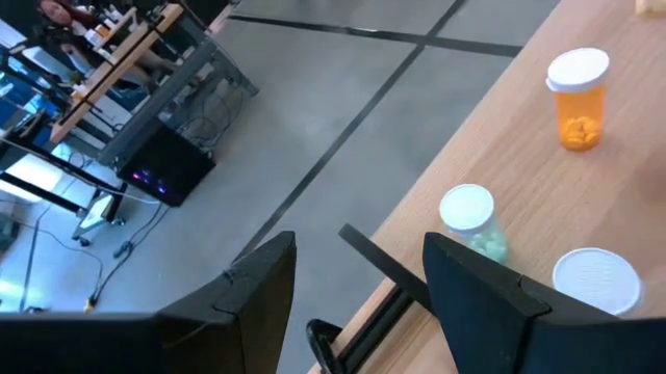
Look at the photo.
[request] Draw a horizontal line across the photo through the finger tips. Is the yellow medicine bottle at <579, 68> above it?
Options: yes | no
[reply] yes
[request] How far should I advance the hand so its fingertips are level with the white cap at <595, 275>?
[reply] 0.4 inches
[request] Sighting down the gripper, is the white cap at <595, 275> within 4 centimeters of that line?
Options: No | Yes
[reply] No
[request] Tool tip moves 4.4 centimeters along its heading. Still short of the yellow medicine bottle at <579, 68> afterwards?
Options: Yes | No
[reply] Yes
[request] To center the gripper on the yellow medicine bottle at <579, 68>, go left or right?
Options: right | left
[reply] right
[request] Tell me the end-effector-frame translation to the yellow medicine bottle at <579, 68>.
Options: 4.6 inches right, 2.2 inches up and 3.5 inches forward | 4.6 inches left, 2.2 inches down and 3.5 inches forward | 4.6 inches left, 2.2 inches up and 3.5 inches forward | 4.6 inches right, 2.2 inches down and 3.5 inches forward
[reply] 4.6 inches right, 2.2 inches up and 3.5 inches forward
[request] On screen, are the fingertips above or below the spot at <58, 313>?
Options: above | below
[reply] above
